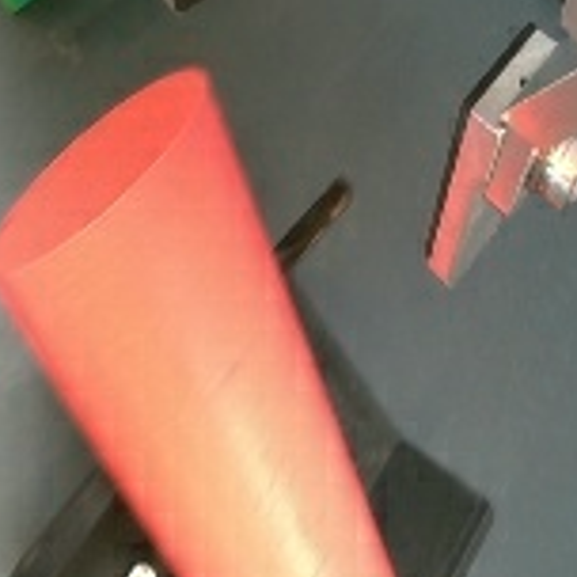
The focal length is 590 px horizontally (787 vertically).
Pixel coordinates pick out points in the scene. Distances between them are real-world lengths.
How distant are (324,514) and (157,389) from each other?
0.203 ft

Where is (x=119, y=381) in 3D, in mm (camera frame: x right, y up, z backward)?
(-34, -14, -120)

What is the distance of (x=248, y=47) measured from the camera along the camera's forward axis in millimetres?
255

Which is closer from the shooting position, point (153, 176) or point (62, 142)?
point (153, 176)

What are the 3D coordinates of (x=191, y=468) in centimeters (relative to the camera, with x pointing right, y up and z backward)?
(-2.2, -3.0, -13.5)

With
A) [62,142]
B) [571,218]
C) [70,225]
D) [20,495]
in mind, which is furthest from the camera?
[571,218]

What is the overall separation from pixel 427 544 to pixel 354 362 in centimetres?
6.0

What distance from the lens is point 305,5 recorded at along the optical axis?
0.268 m

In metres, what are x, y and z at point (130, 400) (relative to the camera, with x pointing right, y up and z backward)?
(-0.032, -0.017, -0.123)

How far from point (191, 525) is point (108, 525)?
7.3cm

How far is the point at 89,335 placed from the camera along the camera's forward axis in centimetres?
11.4

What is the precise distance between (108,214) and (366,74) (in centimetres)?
19.3

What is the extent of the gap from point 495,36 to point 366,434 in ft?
0.571

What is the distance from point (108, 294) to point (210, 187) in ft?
0.084

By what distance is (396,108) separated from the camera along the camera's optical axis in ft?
0.904

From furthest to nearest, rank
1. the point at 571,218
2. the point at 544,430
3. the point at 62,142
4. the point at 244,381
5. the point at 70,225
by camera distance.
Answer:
the point at 571,218 → the point at 544,430 → the point at 62,142 → the point at 244,381 → the point at 70,225

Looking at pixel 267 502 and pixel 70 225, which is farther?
pixel 267 502

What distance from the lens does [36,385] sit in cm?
20.9

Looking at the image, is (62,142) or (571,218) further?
(571,218)

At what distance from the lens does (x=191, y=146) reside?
4.51 inches

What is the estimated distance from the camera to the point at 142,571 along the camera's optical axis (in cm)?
20.1

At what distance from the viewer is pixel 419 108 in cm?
28.0

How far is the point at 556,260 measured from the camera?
29.2 cm
